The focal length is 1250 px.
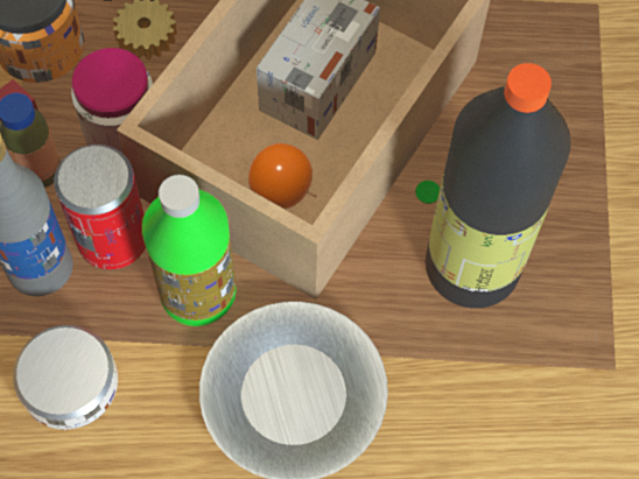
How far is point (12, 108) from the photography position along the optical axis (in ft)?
3.530

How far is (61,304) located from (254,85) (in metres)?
0.285

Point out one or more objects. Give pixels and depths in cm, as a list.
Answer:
- plate (293, 392): 108.5 cm
- coin (427, 191): 117.1 cm
- jar (107, 92): 109.2 cm

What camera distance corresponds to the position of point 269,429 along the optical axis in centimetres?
107.0

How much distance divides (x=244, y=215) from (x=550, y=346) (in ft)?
0.978

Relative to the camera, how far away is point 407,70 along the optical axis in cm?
122.6

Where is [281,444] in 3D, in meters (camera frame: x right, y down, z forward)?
(-0.032, 0.175, 1.064)

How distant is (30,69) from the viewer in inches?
46.84

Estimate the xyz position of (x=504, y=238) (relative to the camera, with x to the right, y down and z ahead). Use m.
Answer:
(0.146, -0.001, 0.989)

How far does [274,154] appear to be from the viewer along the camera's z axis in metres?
1.118

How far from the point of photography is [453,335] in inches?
43.83

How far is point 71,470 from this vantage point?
3.472 feet

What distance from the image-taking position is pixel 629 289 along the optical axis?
1.135m

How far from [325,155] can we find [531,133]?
0.333 m
